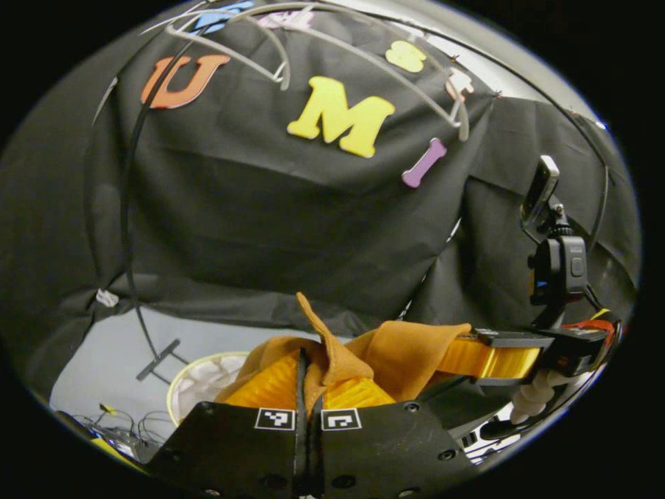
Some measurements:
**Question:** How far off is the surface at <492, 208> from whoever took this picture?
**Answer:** 74.5 cm

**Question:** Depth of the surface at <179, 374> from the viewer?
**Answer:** 31.7 cm

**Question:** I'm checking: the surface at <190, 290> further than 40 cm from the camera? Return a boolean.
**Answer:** true

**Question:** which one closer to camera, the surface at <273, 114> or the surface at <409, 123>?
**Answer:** the surface at <273, 114>

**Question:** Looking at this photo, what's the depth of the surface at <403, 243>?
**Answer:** 95.9 cm

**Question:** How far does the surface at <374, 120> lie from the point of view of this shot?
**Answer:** 66.4 cm

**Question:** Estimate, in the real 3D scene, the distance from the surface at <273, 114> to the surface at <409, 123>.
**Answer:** 51.6 cm

